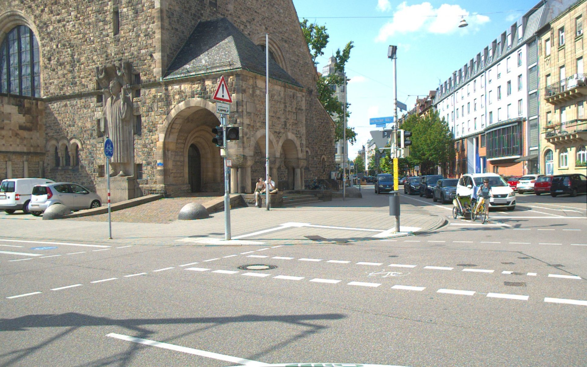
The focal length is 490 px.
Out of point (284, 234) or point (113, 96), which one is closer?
point (284, 234)

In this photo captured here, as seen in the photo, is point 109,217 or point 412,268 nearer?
point 412,268

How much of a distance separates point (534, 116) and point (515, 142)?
173 inches

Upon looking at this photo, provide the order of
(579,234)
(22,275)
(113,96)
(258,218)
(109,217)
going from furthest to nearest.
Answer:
(113,96)
(109,217)
(258,218)
(579,234)
(22,275)

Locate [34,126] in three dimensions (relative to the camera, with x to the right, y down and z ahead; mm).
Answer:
(-17079, -3332, 31961)

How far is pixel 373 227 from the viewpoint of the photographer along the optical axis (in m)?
16.9

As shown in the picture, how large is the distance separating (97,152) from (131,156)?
2.89 metres

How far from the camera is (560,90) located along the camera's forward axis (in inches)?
1752

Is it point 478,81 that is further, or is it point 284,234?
point 478,81

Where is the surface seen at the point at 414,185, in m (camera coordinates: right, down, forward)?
(10.02, 0.43, 42.55)

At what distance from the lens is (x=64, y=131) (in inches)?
1251

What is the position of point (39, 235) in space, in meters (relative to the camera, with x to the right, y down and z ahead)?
(-8.54, 1.74, 16.31)

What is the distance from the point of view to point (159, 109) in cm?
2793

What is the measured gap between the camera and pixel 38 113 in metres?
32.3

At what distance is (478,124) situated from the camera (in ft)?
244

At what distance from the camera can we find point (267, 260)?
10.1 meters

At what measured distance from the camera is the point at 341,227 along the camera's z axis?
55.6ft

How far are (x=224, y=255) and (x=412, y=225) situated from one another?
335 inches

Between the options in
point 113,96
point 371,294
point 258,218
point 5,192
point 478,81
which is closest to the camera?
point 371,294

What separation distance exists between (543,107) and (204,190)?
38.2 metres

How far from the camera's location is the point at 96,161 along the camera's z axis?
30451mm

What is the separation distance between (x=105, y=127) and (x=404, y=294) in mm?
26269

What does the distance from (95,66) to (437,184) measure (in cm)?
2228
